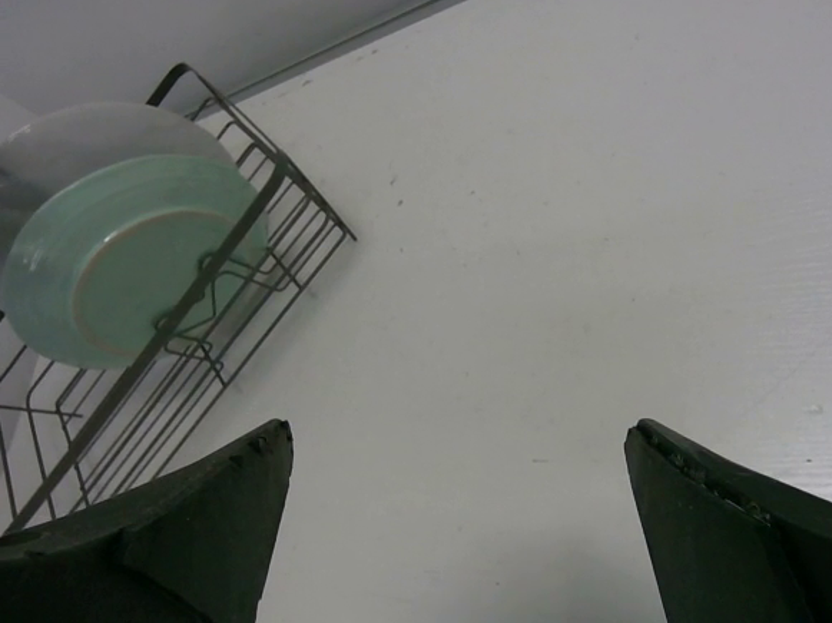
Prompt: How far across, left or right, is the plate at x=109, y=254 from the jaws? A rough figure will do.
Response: 25 cm left to line up with the plate at x=109, y=254.

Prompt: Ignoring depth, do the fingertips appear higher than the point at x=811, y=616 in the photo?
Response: Yes.

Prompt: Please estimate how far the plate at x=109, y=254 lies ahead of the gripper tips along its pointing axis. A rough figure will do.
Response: 24 cm ahead.

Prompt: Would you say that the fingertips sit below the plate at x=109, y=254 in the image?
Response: Yes.

